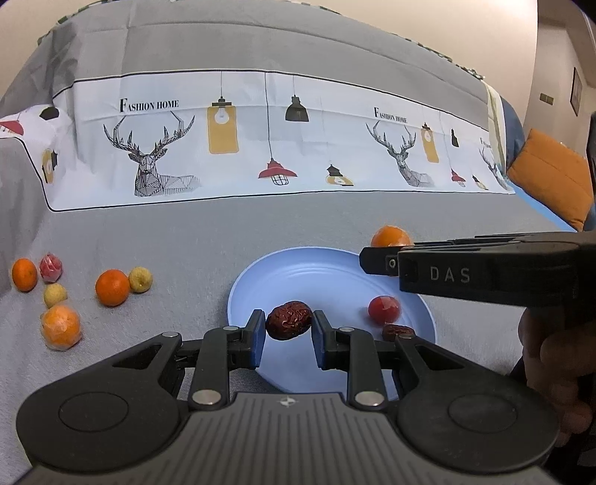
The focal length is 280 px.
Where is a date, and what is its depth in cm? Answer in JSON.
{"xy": [289, 320], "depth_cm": 14.1}
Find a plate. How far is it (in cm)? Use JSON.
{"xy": [238, 299], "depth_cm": 24.8}
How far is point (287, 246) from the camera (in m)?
0.366
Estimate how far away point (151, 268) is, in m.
0.290
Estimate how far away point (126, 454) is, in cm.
3.6
